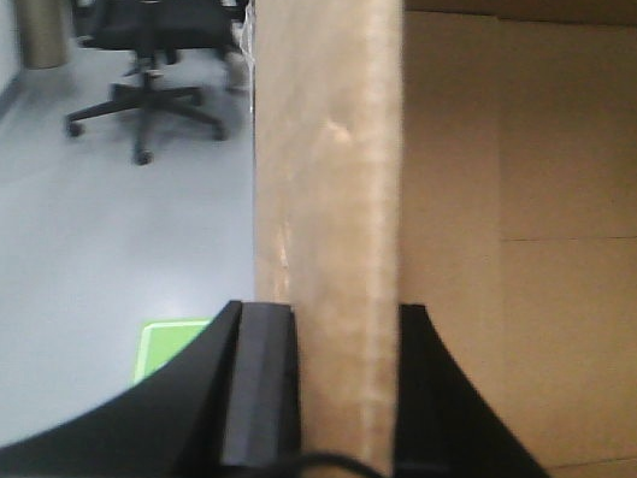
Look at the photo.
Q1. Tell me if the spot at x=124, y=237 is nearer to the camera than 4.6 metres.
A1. Yes

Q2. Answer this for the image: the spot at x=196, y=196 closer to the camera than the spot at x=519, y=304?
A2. No

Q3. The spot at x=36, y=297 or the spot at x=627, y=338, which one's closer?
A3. The spot at x=627, y=338

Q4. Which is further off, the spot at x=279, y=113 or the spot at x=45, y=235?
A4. The spot at x=45, y=235

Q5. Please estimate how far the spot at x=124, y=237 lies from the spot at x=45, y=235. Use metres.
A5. Around 0.26 metres

